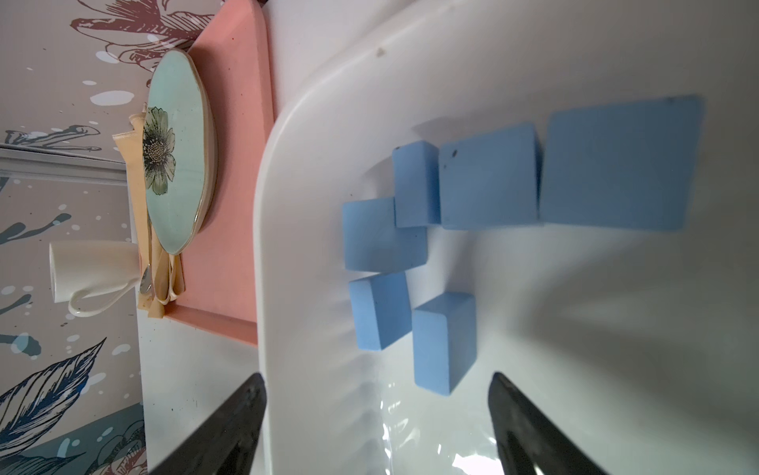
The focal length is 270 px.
[request] With x increasing rightward, is the step dx from the light blue block near x=620, y=151 to the image centre positive?
[reply] no
[request] Taking x to grow rightward, would the offset dx = x_centre - x_object for the light blue block near x=620, y=151 be negative or positive?
[reply] negative
